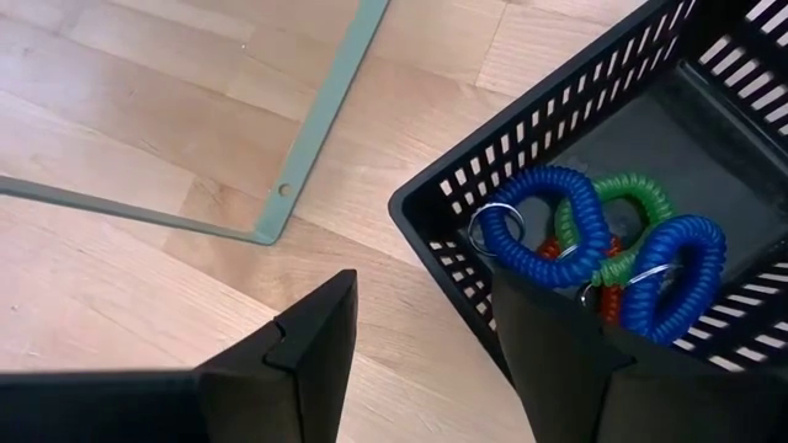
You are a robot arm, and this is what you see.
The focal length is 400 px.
- How should I move — left/right, up/down — so the gripper aims at the black basket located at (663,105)? Round it.
- 4 inches right, 2 inches up
- how much do we translate the arm in the plane at right angles to the fingers to target the blue coil located at (687,231)
Round it.
- 4 inches right, 0 inches up
- In gripper-forward terms, how far away is the black basket from the tips? Round it.
- 3 inches
